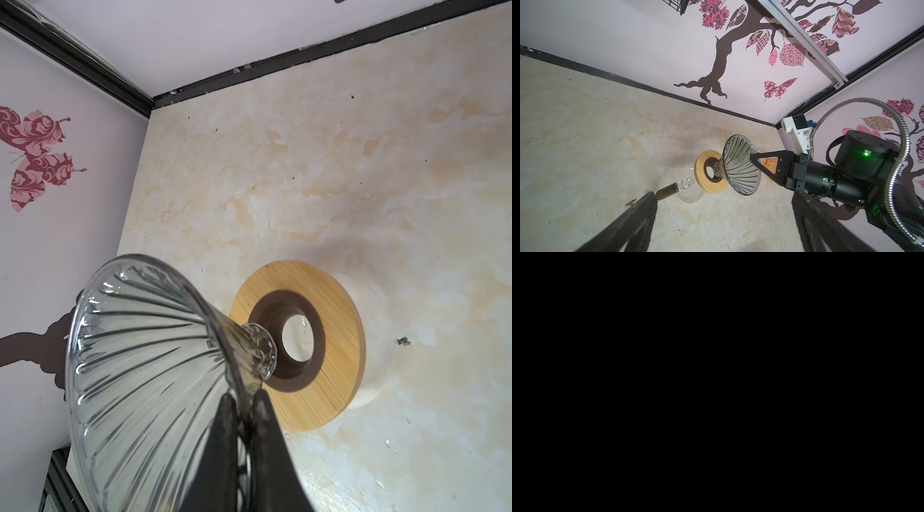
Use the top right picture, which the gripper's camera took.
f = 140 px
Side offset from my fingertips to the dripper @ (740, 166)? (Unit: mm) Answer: Best guess: 40 mm to the right.
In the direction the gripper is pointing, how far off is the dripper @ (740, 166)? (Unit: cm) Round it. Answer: About 18 cm.
